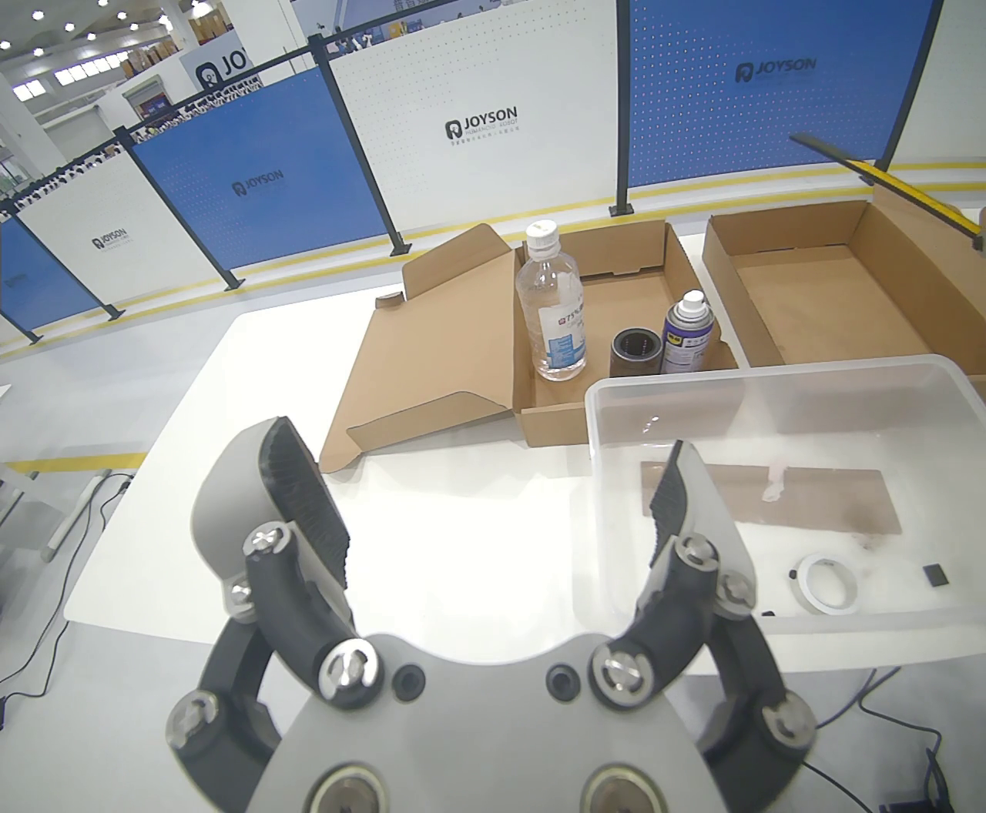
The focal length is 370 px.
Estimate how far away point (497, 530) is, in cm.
37.0
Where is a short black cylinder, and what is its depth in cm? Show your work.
Location: (636, 352)
Edges: (611, 352), (662, 352)
Apparent span = 662 - 611 = 51 px
Actual span ≈ 5.0 cm
Distance = focal length × actual span / apparent span = 370 × 5.0 / 51 = 36.3 cm
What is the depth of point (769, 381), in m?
0.296
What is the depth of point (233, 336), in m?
0.719
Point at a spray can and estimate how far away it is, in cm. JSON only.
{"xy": [688, 332], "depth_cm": 34.6}
